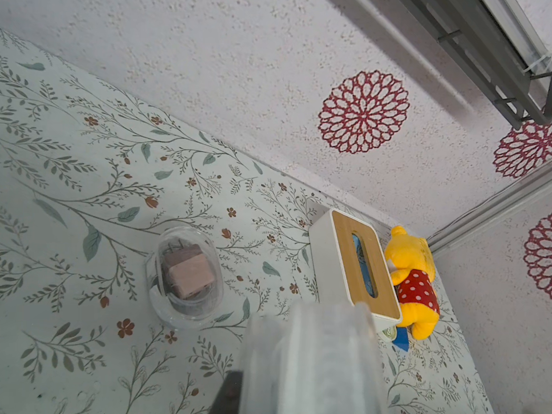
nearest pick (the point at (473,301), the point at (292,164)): the point at (292,164)
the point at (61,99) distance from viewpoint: 42.1 centimetres
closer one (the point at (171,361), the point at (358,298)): the point at (171,361)
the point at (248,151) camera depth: 60.5 centimetres
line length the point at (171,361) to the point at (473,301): 75.0 centimetres
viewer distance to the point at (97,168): 39.8 centimetres
